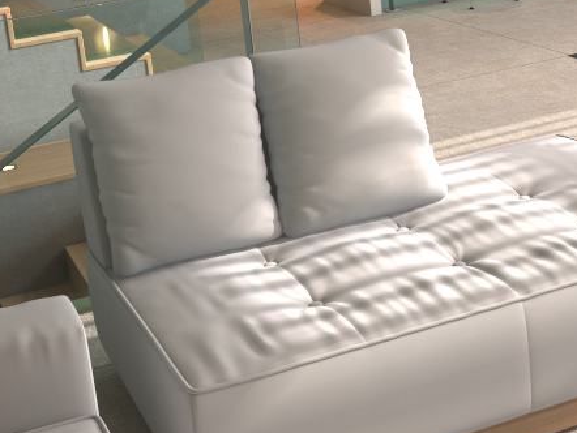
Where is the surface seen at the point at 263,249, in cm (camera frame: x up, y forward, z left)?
(-8, 309, 7)

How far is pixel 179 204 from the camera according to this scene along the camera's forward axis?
116 inches

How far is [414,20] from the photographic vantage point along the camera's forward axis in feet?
24.3

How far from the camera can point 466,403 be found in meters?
2.65

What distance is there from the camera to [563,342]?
2708 mm

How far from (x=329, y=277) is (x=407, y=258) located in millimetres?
204

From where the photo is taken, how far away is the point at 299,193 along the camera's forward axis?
309 cm

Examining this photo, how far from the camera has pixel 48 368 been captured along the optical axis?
7.59 feet

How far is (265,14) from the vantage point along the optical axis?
12.1 ft

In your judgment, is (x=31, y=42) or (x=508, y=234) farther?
(x=31, y=42)

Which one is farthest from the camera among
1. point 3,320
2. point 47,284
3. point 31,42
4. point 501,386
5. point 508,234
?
point 47,284

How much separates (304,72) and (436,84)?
9.51 ft

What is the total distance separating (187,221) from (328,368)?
650 mm

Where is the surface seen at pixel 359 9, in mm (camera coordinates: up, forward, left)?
(1409, 7808, -490)

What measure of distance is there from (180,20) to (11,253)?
35.1 inches

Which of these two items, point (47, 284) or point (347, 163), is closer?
point (347, 163)

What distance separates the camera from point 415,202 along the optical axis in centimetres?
321

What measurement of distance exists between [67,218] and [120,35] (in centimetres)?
60

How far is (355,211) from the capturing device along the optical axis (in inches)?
123

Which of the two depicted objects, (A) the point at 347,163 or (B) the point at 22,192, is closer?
(A) the point at 347,163

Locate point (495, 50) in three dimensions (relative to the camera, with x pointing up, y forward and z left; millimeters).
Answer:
(926, 6413, -1158)

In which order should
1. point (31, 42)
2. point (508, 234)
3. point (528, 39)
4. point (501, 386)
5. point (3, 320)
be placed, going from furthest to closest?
point (528, 39), point (31, 42), point (508, 234), point (501, 386), point (3, 320)

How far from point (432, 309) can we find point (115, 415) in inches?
39.1
